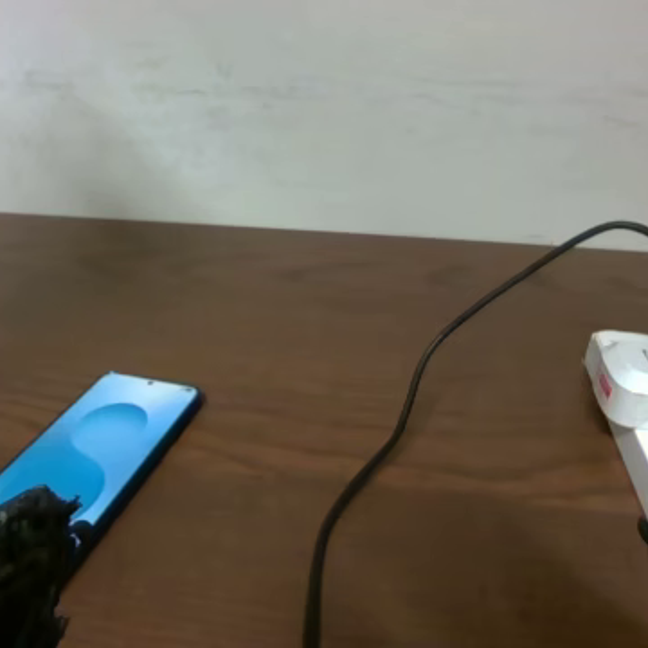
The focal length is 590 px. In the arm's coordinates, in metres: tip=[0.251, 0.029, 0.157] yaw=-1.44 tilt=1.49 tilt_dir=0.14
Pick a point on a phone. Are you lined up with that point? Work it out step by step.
Phone: pixel (94, 452)
Where the gripper would land if it went straight down: below the image
Offset right in the image ≈ -0.141 m
Offset up in the image ≈ 0.181 m
Image right, in the arm's axes = (cos(yaw), sin(yaw)) = (cos(-1.44), sin(-1.44)) = (0.130, -0.991)
Image up, in the arm's axes = (-sin(yaw), cos(yaw)) = (0.991, 0.130)
Move = offset right · image right + offset up · image up = -0.141 · (0.130, -0.991) + 0.181 · (0.991, 0.130) = (0.161, 0.163) m
Target = tip + move = (0.251, 0.029) + (0.161, 0.163) = (0.412, 0.192) m
Distance to move = √(0.161² + 0.163²) = 0.229 m
Lined up (within 0.02 m)? 0.229 ≥ 0.02, so no
